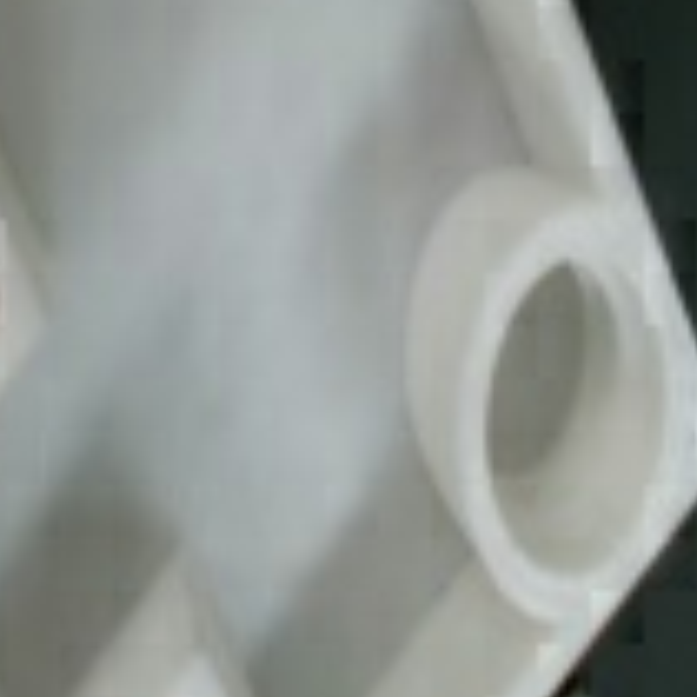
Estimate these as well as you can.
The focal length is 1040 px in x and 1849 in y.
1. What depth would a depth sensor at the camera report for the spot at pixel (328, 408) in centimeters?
approx. 16.7 cm
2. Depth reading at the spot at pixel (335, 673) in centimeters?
approx. 17.2 cm
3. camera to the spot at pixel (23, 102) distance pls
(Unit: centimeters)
approx. 15.0 cm
